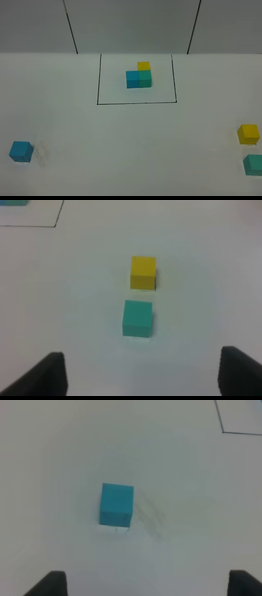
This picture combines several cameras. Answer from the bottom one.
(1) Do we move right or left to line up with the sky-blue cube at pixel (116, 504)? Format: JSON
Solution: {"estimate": "left"}
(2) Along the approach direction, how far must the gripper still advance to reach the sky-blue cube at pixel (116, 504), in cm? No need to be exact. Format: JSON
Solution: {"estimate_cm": 21}
